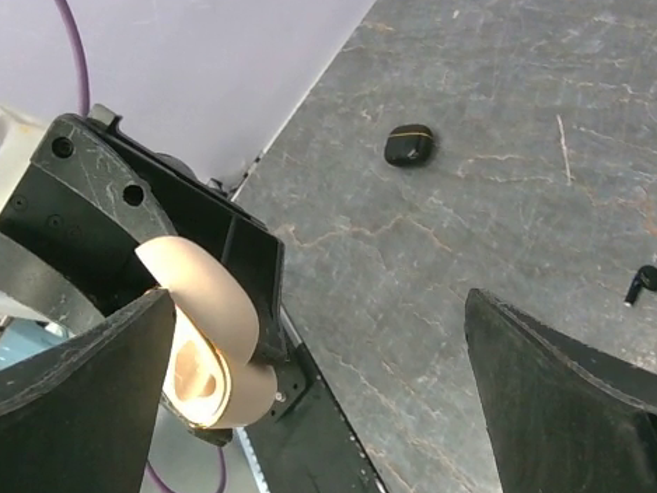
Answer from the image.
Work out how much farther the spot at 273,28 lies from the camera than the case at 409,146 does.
around 20.2 centimeters

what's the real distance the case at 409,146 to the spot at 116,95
around 41.0 centimeters

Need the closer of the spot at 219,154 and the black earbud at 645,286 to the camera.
the black earbud at 645,286

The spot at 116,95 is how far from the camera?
around 71.4 centimeters

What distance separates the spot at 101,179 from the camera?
around 19.8 centimeters

